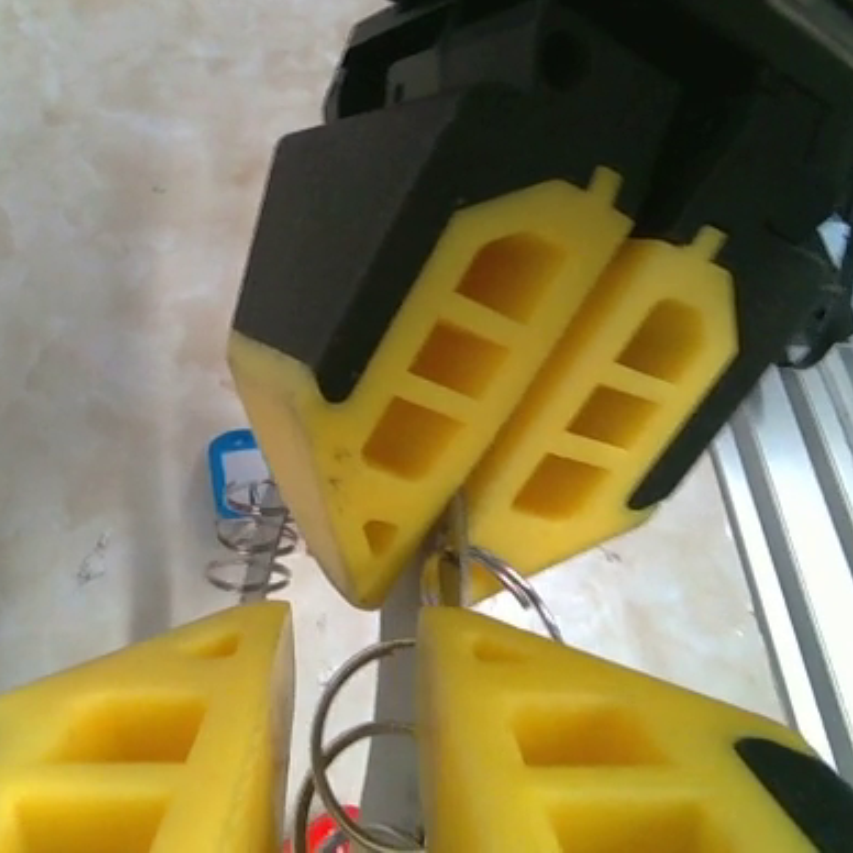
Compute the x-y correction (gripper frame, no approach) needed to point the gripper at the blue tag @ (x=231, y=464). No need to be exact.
left: 41 millimeters and down: 89 millimeters
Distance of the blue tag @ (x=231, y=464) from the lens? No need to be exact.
280 millimeters
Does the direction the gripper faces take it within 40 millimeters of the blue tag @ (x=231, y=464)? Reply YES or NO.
NO
